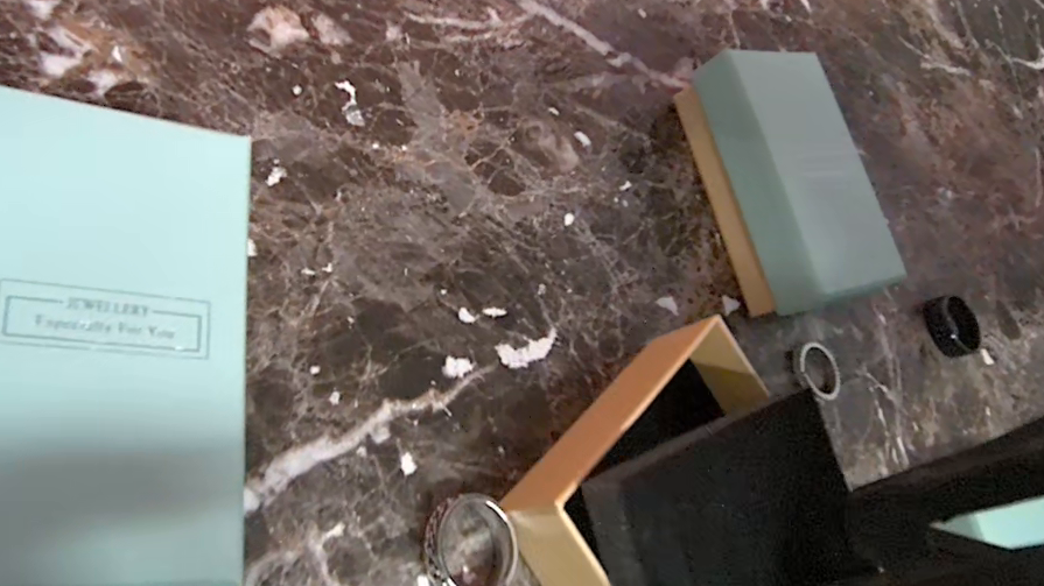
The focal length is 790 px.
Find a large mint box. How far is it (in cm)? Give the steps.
Pixel: (818, 246)
Opposite edges: (732, 50), (834, 301)
Apparent span = sqrt((834 - 732)^2 + (301 - 50)^2) = 271 px
Physical span ≈ 8.0 cm
Depth = focal length * physical span / apparent span = 790 * 8.0 / 271 = 23.3 cm
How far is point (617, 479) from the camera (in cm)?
16.5
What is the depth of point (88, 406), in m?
0.128
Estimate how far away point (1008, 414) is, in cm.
31.7
